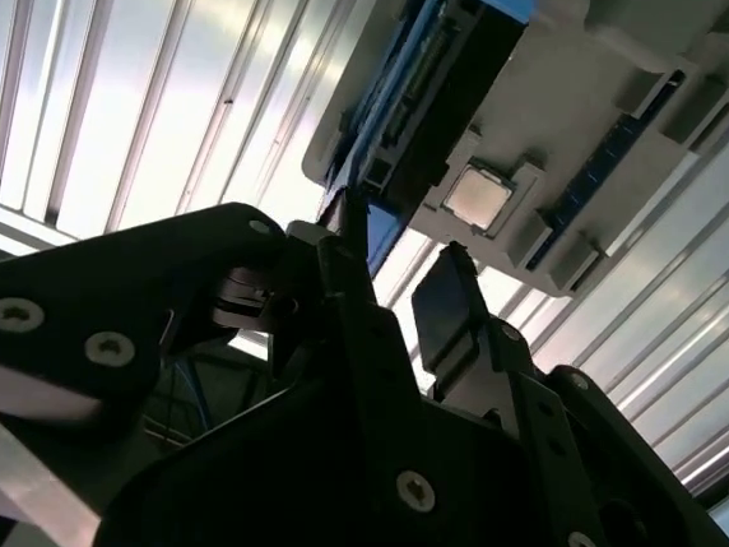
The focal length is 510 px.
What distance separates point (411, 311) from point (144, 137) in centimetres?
21.7

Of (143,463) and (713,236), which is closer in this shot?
(143,463)

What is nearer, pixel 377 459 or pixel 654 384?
pixel 377 459

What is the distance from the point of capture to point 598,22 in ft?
0.503

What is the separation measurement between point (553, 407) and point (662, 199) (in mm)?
290

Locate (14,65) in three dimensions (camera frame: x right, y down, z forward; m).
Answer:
(-0.208, -0.123, 0.296)

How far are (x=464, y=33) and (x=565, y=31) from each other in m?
0.168

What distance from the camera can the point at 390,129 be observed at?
159 millimetres

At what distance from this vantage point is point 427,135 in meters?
0.158

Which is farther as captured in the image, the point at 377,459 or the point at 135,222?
the point at 135,222

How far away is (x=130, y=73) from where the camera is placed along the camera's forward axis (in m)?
0.296

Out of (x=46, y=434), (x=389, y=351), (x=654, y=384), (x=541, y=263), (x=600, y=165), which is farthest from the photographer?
(x=654, y=384)

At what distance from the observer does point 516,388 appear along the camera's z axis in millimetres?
100

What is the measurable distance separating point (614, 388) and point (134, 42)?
1.398 feet

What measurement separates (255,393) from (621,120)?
132.0 centimetres

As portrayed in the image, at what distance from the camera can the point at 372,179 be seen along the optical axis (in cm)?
16.5

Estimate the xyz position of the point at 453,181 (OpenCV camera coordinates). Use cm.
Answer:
(5.5, -5.6, 31.1)

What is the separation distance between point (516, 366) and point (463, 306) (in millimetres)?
24

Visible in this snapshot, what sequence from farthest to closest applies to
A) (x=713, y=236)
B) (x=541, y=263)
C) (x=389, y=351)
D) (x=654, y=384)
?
1. (x=654, y=384)
2. (x=713, y=236)
3. (x=541, y=263)
4. (x=389, y=351)

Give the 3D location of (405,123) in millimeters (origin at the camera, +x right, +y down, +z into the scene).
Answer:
(13, -47, 157)

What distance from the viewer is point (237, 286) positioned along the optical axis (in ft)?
0.354

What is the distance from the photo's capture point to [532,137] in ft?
0.992

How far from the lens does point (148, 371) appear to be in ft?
0.228
